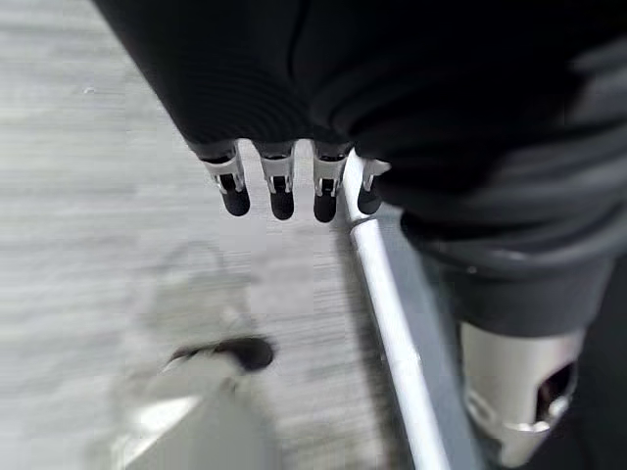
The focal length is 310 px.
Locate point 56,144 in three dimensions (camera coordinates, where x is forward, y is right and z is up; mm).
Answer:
(581, -502, 211)

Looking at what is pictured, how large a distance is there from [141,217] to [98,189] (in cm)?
9.5

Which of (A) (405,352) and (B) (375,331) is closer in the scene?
(A) (405,352)

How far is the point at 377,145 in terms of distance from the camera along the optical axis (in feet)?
0.215

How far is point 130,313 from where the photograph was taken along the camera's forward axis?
54.4cm

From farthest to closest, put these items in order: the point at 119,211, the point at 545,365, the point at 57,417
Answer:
the point at 119,211 > the point at 57,417 > the point at 545,365

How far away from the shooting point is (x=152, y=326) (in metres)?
0.547

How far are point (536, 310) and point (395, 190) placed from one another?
0.150 ft

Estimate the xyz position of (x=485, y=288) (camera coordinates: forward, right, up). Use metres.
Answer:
(0.074, 0.040, -0.008)

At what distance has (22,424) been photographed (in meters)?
0.471

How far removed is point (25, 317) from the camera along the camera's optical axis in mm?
505

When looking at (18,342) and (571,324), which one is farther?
(18,342)

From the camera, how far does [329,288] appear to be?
64.6 cm

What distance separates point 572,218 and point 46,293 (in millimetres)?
695

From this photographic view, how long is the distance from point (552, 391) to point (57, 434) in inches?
26.17

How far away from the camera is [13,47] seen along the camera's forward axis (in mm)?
605

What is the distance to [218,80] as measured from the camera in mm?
65

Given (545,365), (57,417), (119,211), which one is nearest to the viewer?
(545,365)

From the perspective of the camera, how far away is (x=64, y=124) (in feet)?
1.949

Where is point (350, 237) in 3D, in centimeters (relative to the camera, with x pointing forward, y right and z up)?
(68.6, 7.0, 3.8)

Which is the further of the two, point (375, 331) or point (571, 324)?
point (375, 331)

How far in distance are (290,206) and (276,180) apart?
34 millimetres

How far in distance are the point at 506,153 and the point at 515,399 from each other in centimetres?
9.3
